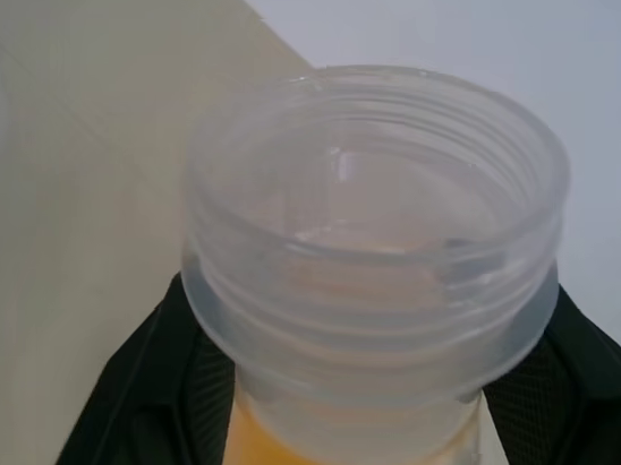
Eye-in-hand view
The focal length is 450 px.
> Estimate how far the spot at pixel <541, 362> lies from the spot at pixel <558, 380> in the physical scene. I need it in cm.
0.3 cm
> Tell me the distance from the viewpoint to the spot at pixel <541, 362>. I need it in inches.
2.6 in
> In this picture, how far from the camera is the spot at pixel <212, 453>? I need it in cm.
7.0 cm
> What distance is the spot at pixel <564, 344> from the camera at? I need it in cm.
6.3 cm
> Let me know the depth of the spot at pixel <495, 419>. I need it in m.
0.076 m
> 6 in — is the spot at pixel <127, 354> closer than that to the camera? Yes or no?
yes
